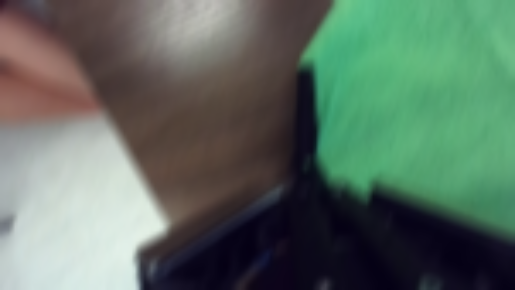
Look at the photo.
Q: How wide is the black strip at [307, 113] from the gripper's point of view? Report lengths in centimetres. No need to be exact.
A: 1
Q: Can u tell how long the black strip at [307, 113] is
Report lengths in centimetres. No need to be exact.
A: 5
